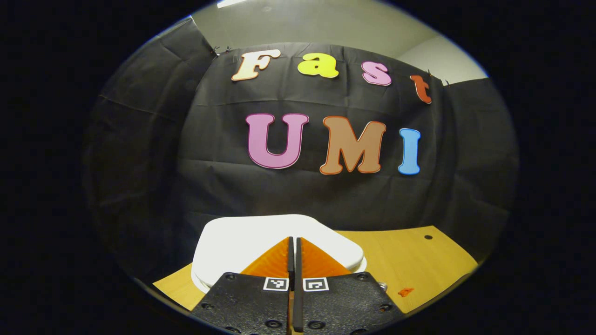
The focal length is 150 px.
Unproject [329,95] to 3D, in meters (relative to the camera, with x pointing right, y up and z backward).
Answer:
(0.152, 0.402, -0.622)

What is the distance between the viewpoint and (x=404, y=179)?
25.24 inches

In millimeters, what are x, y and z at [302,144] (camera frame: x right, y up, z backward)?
(21, 120, -647)

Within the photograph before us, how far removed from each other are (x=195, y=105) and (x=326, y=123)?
74.8cm

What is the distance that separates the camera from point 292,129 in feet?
2.089

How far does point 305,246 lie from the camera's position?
125 mm

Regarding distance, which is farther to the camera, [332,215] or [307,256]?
[332,215]

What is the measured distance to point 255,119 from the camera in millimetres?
635

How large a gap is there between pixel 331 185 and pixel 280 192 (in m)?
0.242

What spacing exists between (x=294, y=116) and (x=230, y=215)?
66.1cm

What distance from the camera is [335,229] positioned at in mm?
703

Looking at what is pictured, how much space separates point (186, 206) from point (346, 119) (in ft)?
3.463

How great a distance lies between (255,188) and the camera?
67.8 centimetres

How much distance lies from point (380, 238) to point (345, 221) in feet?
0.727

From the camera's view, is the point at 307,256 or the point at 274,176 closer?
the point at 307,256

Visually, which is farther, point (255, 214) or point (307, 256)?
point (255, 214)

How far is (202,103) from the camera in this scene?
2.063 ft

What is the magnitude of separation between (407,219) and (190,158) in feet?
4.292

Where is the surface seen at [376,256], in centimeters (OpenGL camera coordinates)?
(29.6, -37.4, -40.5)

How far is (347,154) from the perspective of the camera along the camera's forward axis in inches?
25.46

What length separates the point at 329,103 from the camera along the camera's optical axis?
626 millimetres
